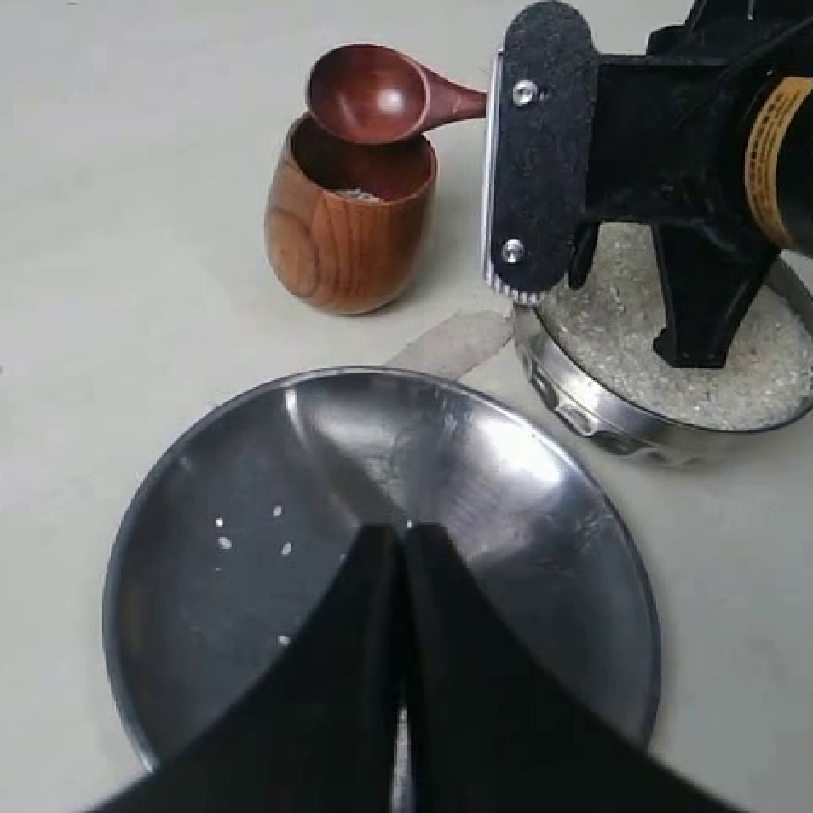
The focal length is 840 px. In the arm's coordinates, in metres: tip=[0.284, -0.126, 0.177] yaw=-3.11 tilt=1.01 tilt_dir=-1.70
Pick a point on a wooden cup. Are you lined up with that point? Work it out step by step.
Wooden cup: pixel (348, 225)
Spot straight below the gripper: (248, 807)
Gap right in the image: about 0.013 m
Gap up in the image: about 0.206 m
Image right, in the arm's axes = (cos(yaw), sin(yaw)) = (cos(-3.11), sin(-3.11)) = (-1.000, -0.032)
Image up, in the arm's axes = (-sin(yaw), cos(yaw)) = (0.032, -1.000)
Move = gap right * image right + gap up * image up = 0.013 * (-1.000, -0.032) + 0.206 * (0.032, -1.000) = (-0.006, -0.206) m
Goal = tip + move = (0.284, -0.126) + (-0.006, -0.206) = (0.278, -0.332) m
Distance to move = sqrt((-0.006)^2 + (-0.206)^2) = 0.206 m
Lined up (within 0.02 m)? 0.206 >= 0.02, so no
